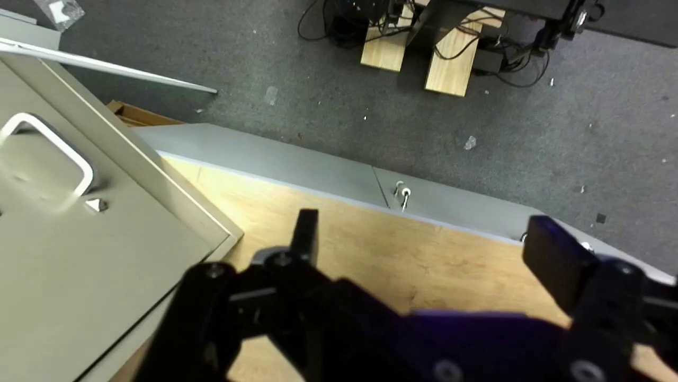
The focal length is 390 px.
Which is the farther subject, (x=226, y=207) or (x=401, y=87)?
(x=401, y=87)

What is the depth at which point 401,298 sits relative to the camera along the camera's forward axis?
27.03 inches

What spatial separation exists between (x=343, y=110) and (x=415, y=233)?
0.97 m

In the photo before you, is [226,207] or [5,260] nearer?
[5,260]

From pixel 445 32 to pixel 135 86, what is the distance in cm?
120.1

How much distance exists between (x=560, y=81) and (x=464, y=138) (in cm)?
41.8

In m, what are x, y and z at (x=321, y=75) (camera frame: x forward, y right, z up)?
(1.530, -0.079, 0.461)

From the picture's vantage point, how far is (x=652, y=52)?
58.17 inches

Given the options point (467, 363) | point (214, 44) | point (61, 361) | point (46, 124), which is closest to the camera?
point (467, 363)

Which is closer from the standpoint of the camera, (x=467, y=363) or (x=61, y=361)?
(x=467, y=363)

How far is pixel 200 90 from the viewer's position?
1516mm

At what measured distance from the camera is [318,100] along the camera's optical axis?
1544mm

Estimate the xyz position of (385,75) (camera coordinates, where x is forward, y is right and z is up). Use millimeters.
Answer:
(1523, 173, 459)

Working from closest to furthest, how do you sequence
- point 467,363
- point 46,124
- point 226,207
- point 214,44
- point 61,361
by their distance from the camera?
point 467,363, point 61,361, point 46,124, point 226,207, point 214,44

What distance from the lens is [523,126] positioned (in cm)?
153.7

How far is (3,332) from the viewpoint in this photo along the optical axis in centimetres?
26.1

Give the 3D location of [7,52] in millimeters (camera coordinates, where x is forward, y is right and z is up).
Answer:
(422, -362, 152)

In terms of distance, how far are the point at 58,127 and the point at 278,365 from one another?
1.500 feet

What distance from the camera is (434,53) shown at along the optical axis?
4.673 feet

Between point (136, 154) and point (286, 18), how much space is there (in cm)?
120.4

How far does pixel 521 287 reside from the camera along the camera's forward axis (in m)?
0.68

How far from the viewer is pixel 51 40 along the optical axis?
5.057ft

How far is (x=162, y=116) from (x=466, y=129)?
3.912ft
